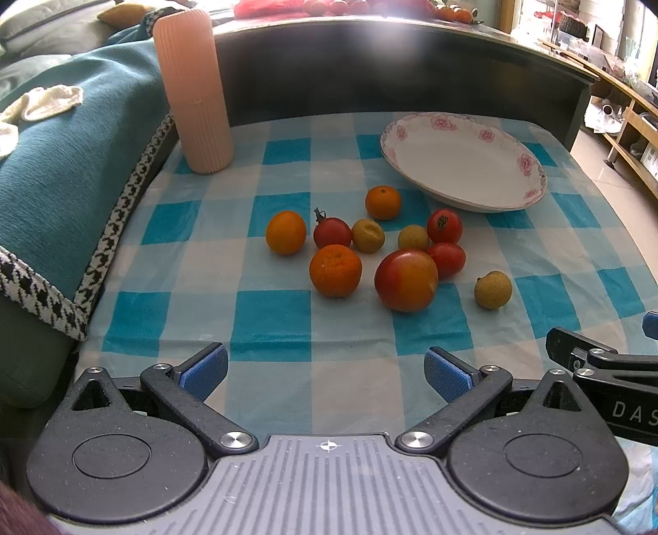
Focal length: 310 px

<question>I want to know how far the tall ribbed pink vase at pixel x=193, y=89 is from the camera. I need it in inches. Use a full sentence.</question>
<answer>From the lens, the tall ribbed pink vase at pixel x=193, y=89 is about 9.1 inches away.</answer>
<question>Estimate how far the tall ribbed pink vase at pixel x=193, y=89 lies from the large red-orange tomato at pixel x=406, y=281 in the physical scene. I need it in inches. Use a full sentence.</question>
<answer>The estimated distance from the tall ribbed pink vase at pixel x=193, y=89 to the large red-orange tomato at pixel x=406, y=281 is 10.1 inches.</answer>
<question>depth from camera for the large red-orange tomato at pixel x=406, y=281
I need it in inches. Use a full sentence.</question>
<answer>Along the camera's viewing axis, the large red-orange tomato at pixel x=406, y=281 is 7.4 inches out.</answer>
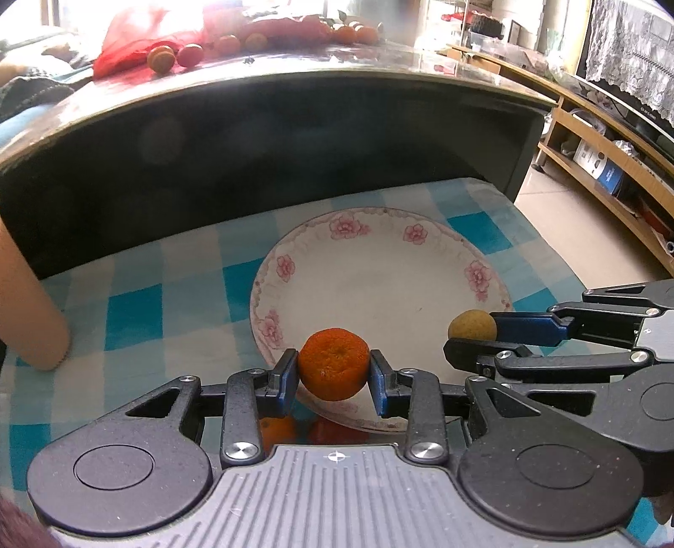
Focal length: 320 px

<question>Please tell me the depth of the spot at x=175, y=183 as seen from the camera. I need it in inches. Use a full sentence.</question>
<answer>The image puts the spot at x=175, y=183 at a depth of 9.0 inches.</answer>
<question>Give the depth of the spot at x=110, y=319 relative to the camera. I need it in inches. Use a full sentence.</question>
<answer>From the lens, the spot at x=110, y=319 is about 8.3 inches away.</answer>
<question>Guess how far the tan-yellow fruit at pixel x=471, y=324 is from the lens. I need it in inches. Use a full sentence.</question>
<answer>The tan-yellow fruit at pixel x=471, y=324 has a depth from the camera of 6.3 inches.</answer>
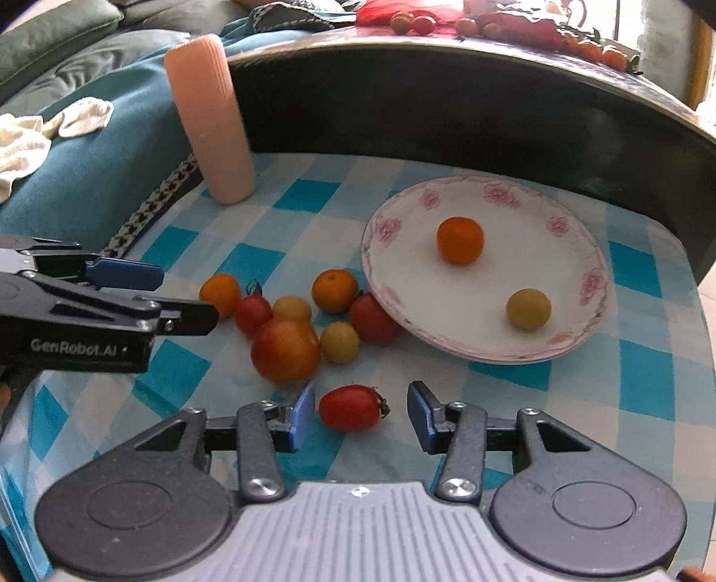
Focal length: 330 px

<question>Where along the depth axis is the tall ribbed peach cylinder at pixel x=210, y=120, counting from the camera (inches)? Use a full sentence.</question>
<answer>The tall ribbed peach cylinder at pixel x=210, y=120 has a depth from the camera of 9.9 inches.</answer>
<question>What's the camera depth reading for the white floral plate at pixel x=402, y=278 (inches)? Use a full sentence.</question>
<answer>Relative to the camera, the white floral plate at pixel x=402, y=278 sits at a depth of 9.2 inches.</answer>
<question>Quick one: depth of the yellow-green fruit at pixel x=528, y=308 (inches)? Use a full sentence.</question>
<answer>Along the camera's viewing axis, the yellow-green fruit at pixel x=528, y=308 is 7.4 inches out.</answer>
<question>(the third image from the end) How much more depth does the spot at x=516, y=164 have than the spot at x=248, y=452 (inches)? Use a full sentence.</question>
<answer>Along the optical axis, the spot at x=516, y=164 is offset behind the spot at x=248, y=452 by 9.0 inches.</answer>
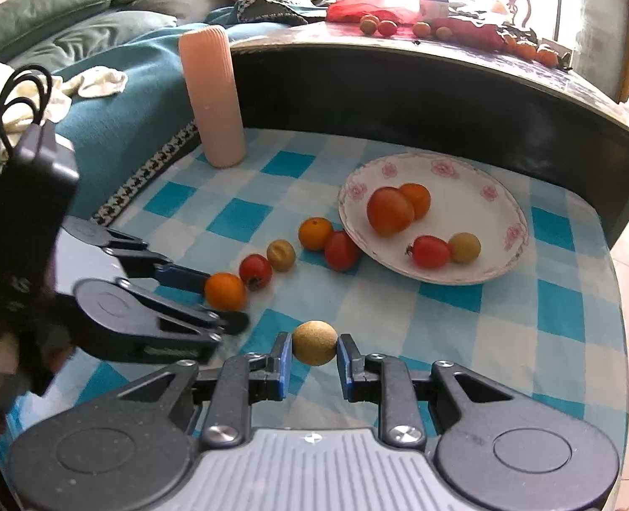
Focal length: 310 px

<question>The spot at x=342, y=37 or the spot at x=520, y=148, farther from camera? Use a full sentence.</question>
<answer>Depth comparison of the spot at x=342, y=37 and the spot at x=520, y=148: the farther is the spot at x=342, y=37.</answer>
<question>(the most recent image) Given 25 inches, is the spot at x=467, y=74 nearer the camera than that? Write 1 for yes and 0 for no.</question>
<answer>1</answer>
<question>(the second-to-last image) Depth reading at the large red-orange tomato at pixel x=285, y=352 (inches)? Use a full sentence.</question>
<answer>Along the camera's viewing axis, the large red-orange tomato at pixel x=285, y=352 is 7.2 inches out.</answer>
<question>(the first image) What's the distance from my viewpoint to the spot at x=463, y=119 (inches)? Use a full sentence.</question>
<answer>The estimated depth of the spot at x=463, y=119 from the camera is 12.5 inches.</answer>
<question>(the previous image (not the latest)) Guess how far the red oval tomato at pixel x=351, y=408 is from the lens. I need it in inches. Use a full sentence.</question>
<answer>The camera depth at the red oval tomato at pixel x=351, y=408 is 5.7 inches.</answer>
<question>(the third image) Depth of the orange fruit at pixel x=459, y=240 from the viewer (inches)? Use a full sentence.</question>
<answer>From where the picture was taken, the orange fruit at pixel x=459, y=240 is about 8.8 inches away.</answer>
